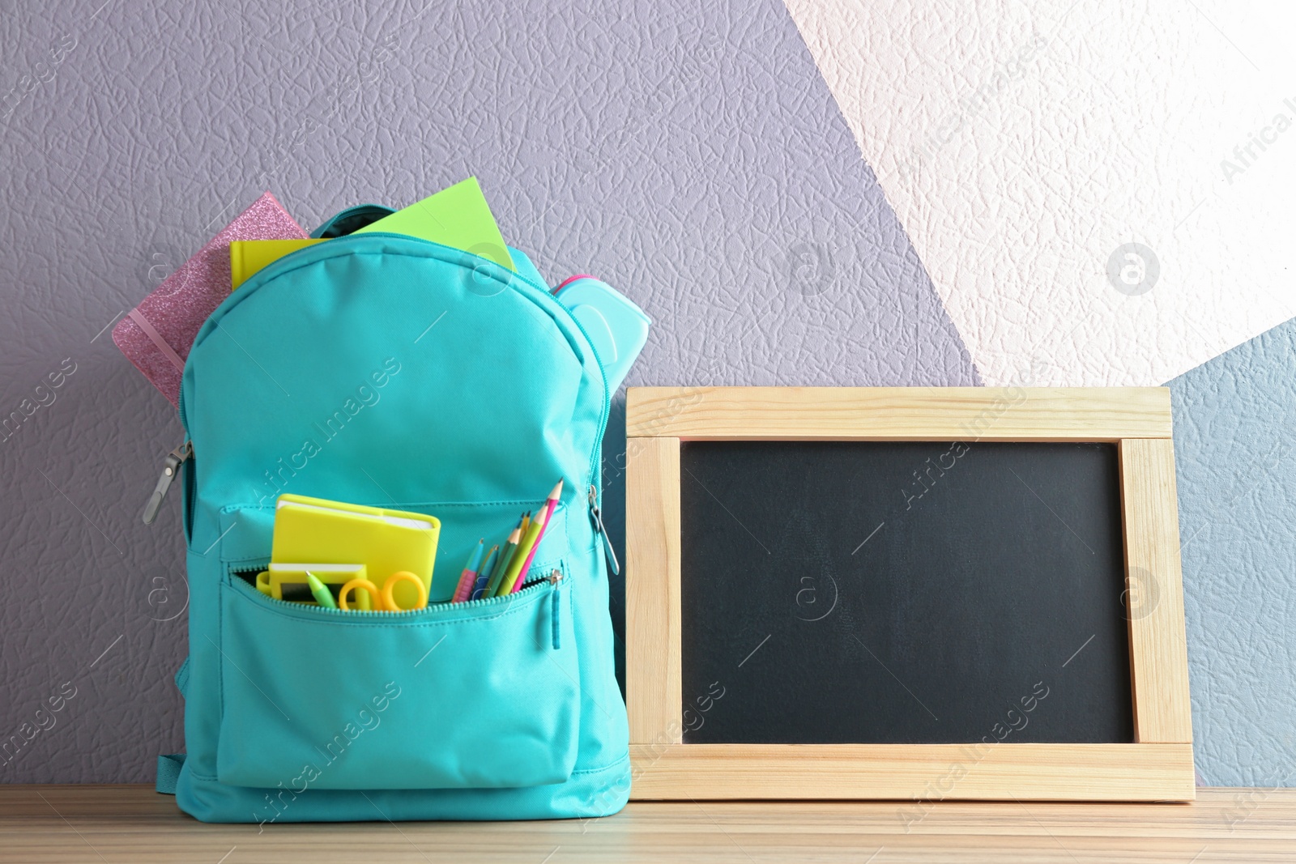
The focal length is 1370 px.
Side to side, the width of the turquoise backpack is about 10.3 inches.
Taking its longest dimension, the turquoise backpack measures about 15.1 inches.
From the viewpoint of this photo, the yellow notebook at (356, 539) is 31.9 inches away.
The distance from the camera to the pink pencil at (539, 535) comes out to 33.3 inches.
